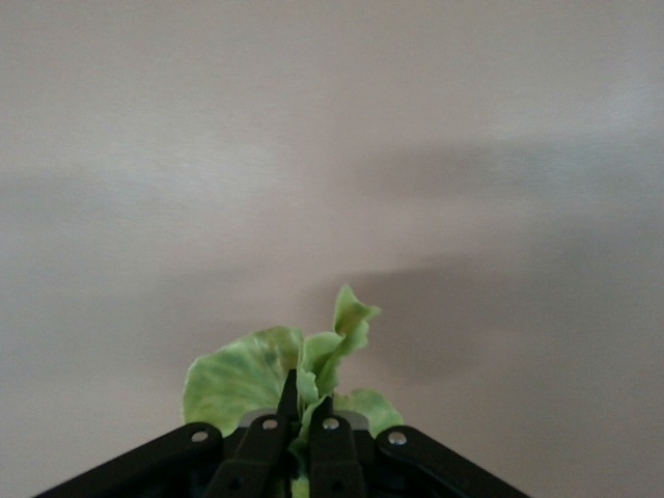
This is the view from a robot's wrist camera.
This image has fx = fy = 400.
- closer: the crinkled dull green lettuce leaf at pixel (244, 379) or point (172, 369): the crinkled dull green lettuce leaf at pixel (244, 379)
- point (466, 44) camera distance: 24.4 centimetres
- point (434, 195) depth from viewpoint: 26.2 centimetres
- point (547, 403) range from camera: 28.7 centimetres
